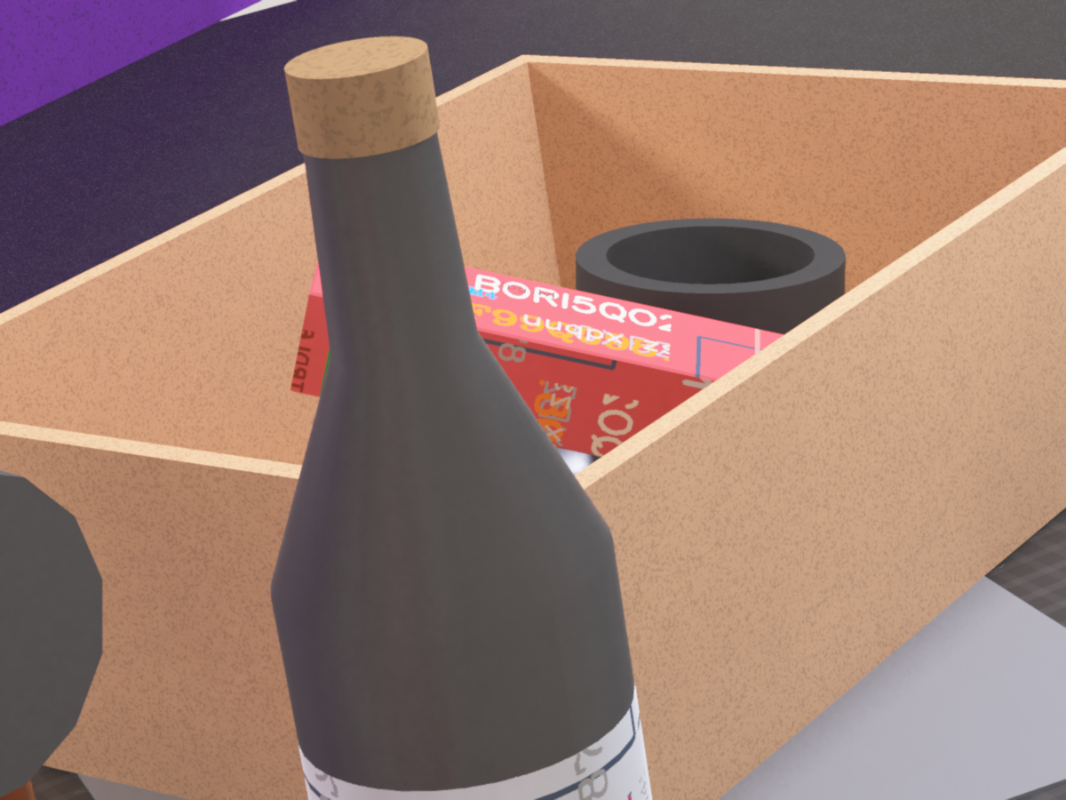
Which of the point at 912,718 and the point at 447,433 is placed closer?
the point at 447,433

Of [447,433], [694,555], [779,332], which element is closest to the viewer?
[447,433]

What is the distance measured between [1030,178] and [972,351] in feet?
0.233

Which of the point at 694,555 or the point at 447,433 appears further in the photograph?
the point at 694,555

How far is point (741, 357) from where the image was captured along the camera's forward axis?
1.103m

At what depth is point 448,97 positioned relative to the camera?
1326 mm

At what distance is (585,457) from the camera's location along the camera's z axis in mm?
1226

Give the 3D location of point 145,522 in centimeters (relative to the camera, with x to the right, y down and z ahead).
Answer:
(-11.9, 3.7, 100.4)

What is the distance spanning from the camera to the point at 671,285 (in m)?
1.155

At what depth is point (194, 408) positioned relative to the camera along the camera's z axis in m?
1.218

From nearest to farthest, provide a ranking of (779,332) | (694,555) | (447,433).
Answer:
(447,433) < (694,555) < (779,332)

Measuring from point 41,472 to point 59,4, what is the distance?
472.8 cm

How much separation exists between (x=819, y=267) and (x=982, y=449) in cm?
10.8

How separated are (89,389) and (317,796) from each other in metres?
0.474

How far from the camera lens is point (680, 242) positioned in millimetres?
1228

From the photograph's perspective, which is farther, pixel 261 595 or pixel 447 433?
pixel 261 595

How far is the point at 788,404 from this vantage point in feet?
3.281

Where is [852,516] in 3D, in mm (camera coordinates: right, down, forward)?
(101, 37, 1037)

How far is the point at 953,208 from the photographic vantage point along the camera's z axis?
1262mm

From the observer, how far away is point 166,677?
1026 mm

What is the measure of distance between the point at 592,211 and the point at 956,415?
31.9 centimetres

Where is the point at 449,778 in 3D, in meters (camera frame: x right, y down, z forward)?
(-0.018, 0.080, 0.695)

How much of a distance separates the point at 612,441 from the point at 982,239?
0.140 m
